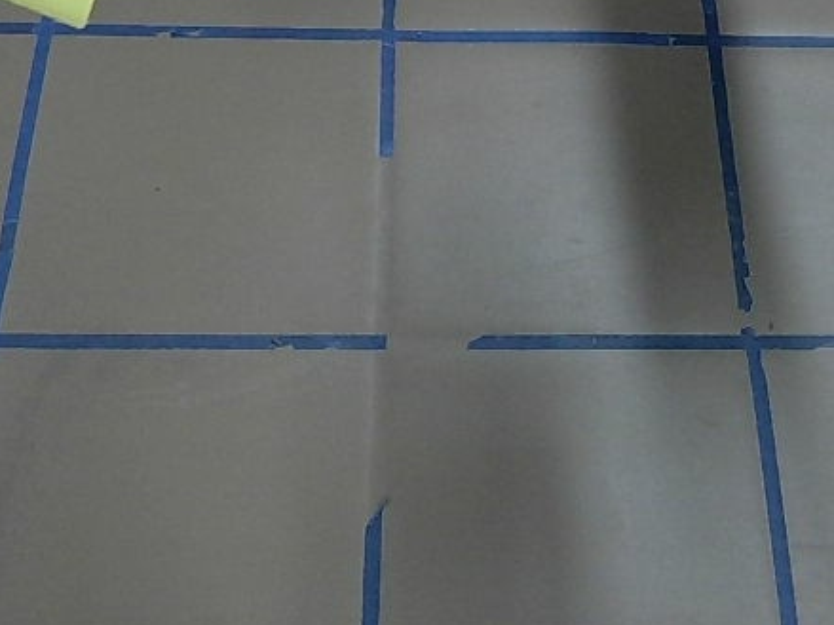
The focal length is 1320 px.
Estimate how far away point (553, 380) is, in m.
0.842
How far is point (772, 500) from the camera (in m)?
0.813
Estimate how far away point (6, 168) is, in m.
0.904
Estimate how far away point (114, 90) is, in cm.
93.7
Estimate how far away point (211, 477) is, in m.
0.802
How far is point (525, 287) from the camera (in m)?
0.873
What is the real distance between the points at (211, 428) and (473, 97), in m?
0.293
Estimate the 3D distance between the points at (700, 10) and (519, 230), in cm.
23.1
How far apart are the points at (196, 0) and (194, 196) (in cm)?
16.4
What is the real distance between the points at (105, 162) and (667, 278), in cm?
39.0
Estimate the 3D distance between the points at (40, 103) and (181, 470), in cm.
29.0
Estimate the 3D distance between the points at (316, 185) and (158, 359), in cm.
15.7
